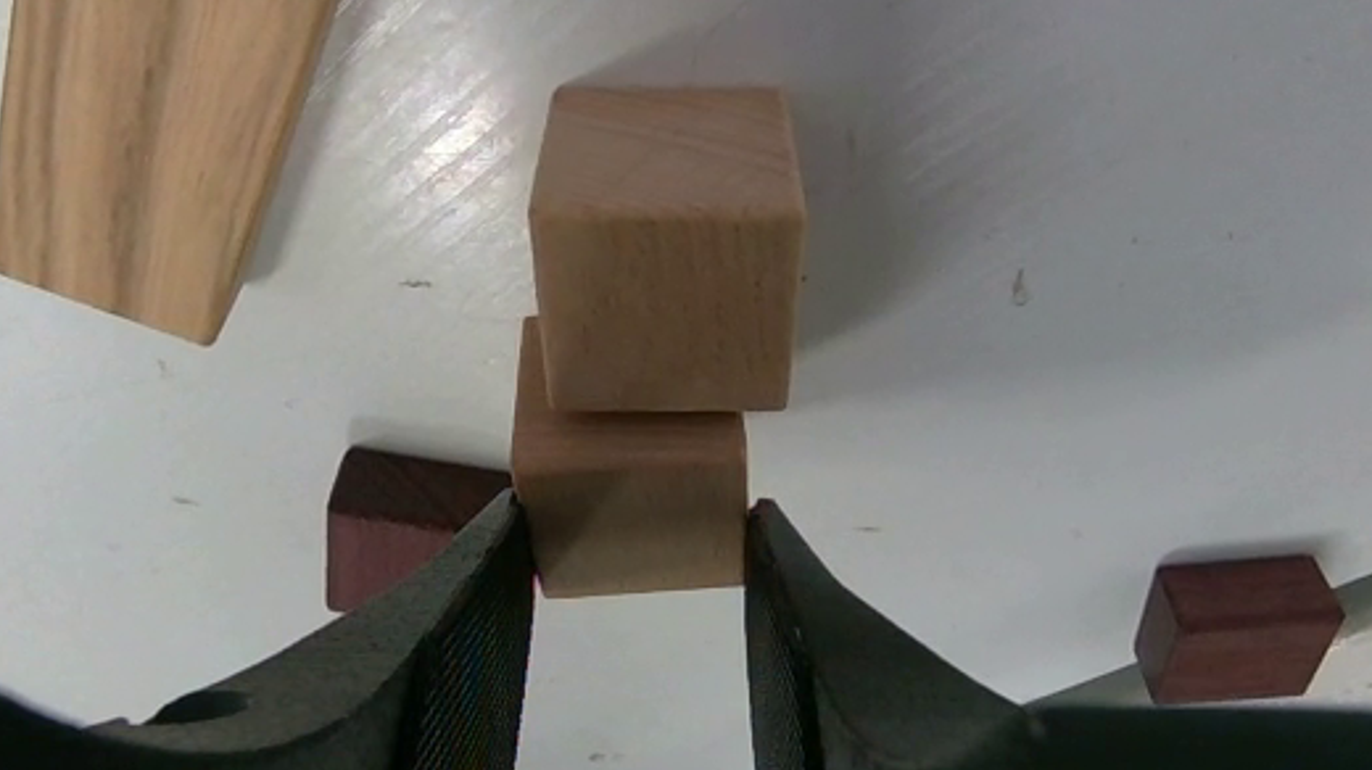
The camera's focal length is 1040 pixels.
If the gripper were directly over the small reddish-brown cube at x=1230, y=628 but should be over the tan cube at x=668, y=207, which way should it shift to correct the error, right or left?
left

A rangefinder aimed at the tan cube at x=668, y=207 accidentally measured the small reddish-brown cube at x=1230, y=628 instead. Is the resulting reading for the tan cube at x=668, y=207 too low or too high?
too high

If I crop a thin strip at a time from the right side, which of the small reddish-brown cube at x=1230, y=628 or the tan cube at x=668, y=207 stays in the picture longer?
the tan cube

